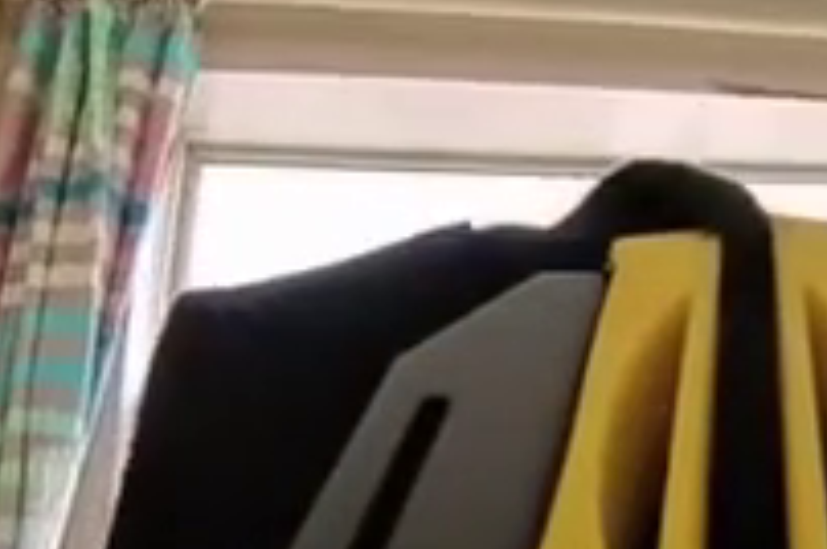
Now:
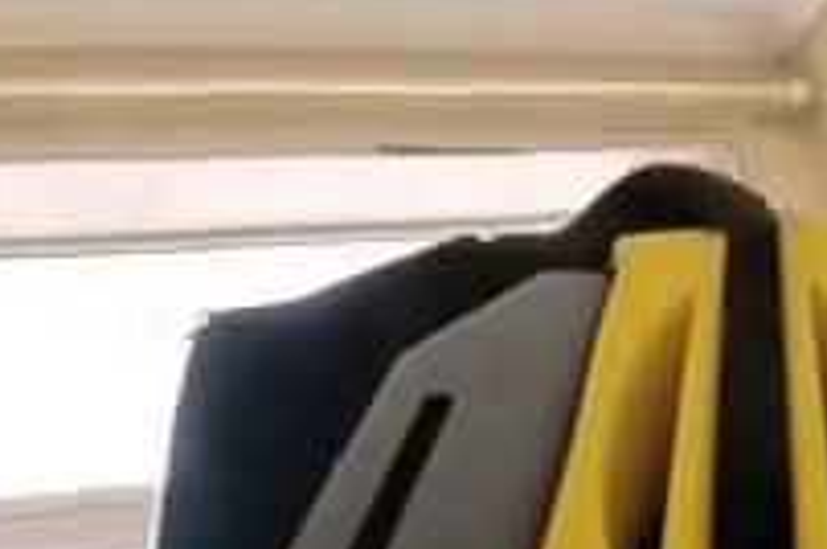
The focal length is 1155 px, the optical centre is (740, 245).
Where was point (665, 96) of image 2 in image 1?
out of view
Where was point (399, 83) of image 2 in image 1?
[740, 22]
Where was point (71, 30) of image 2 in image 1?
out of view
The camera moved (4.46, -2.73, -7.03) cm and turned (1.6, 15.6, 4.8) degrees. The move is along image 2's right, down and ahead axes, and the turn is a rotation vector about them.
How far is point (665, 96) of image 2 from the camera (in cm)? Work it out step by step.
In image 1: out of view, so can't triangulate
Estimated depth ≈ 257.8 cm
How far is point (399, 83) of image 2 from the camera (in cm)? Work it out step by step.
In image 1: (740, 22)
Lens distortion: too large to triangulate
Estimated depth ≈ 227.2 cm
